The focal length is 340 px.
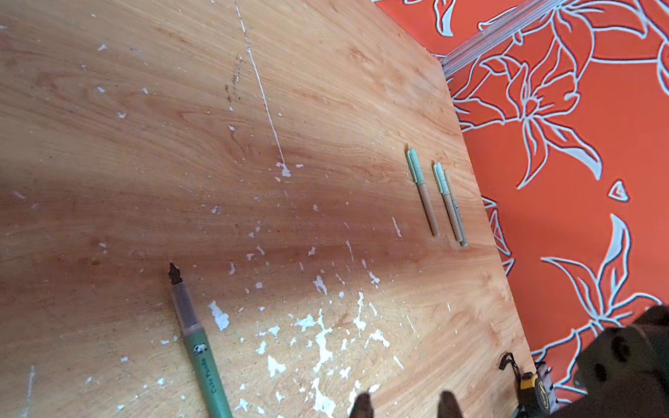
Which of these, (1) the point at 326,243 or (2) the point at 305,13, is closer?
(1) the point at 326,243

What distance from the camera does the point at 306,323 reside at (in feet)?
1.006

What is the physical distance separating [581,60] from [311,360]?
0.796 metres

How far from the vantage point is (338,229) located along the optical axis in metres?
0.373

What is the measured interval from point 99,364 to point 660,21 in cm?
94.7

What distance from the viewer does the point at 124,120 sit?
265 millimetres

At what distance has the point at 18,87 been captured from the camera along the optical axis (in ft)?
0.761

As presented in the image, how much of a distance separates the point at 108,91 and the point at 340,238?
21.5cm

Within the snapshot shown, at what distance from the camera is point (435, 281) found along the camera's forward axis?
1.571 ft

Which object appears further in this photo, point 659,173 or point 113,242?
point 659,173

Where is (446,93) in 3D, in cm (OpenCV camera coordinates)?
(27.2, -25.6, 78.9)

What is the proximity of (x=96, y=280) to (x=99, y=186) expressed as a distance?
0.054m

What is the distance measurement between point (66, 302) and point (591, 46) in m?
0.907

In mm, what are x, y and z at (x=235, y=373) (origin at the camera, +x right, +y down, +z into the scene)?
(-65, 106, 254)

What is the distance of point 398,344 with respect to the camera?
377 mm

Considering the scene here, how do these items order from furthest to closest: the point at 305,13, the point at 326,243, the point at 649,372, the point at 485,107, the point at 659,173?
the point at 485,107
the point at 659,173
the point at 305,13
the point at 326,243
the point at 649,372

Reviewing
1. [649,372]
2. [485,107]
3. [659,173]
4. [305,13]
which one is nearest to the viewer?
[649,372]

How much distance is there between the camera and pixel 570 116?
684 millimetres

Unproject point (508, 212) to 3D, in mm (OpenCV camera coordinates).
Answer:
(425, 7, 772)

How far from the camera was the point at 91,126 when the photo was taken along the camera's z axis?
0.250 metres

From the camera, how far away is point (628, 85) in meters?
0.609

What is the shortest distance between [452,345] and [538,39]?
69.5cm

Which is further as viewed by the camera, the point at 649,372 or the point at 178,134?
the point at 178,134
